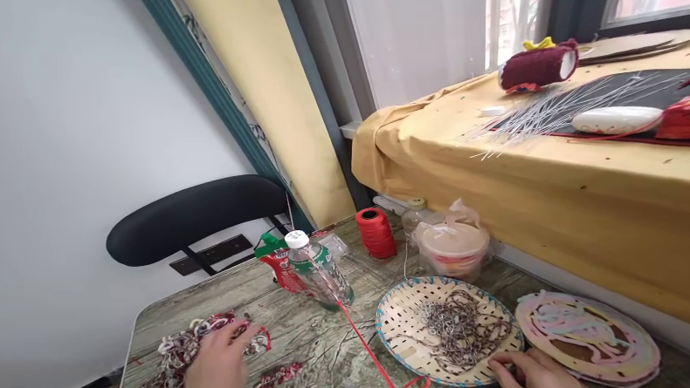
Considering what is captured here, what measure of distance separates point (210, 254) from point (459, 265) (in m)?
0.854

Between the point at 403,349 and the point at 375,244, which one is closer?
the point at 403,349

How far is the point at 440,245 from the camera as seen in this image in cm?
38.8

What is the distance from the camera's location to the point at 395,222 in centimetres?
68.8

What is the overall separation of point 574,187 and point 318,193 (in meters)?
0.485

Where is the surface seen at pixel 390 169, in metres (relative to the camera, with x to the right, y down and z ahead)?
(0.085, -0.063, 0.539)

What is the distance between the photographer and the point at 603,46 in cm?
58.0

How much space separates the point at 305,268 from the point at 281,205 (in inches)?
21.33

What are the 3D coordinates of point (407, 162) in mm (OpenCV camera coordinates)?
(99, -66, 448)

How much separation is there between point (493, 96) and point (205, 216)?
30.49 inches

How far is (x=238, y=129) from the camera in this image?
663 millimetres

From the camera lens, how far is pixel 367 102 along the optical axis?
51.3 centimetres

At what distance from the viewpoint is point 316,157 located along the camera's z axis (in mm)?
600

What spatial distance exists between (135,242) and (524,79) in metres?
0.937

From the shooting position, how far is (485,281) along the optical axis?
47.8 cm

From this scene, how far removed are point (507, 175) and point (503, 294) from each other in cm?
28.3

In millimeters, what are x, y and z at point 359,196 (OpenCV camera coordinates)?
(35, 10, 735)

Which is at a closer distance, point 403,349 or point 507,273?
point 403,349

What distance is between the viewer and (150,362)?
468 mm

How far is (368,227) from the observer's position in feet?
1.717

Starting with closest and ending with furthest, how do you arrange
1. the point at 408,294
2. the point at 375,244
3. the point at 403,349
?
the point at 403,349 → the point at 408,294 → the point at 375,244

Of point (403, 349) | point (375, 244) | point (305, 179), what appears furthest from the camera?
point (305, 179)

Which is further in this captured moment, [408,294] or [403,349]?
[408,294]
